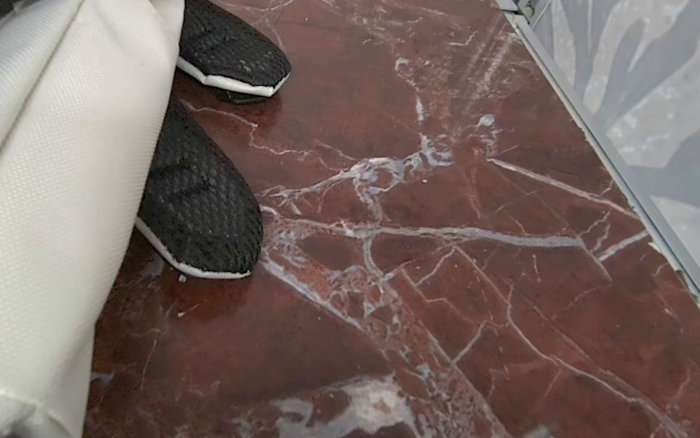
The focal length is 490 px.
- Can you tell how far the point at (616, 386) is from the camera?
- Somewhere near 9.1 inches.
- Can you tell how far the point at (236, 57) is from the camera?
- Somewhere near 9.8 inches.
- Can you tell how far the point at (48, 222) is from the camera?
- Somewhere near 4.1 inches.
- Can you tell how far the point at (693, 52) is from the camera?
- Somewhere near 14.4 inches.
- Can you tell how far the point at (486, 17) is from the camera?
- Somewhere near 15.3 inches.
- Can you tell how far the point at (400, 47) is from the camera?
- Somewhere near 13.2 inches.
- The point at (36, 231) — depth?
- 4.0 inches.
